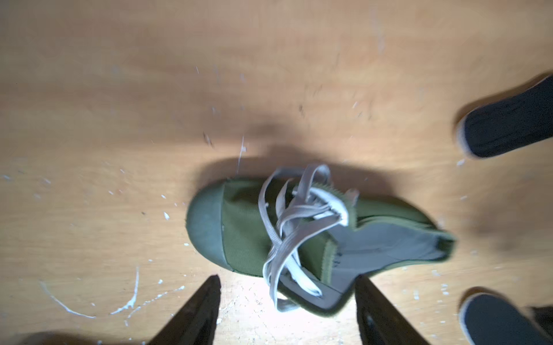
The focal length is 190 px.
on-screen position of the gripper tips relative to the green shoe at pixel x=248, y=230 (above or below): below
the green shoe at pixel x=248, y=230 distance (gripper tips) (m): 0.097
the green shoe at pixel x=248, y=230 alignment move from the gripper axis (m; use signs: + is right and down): (-0.032, 0.041)
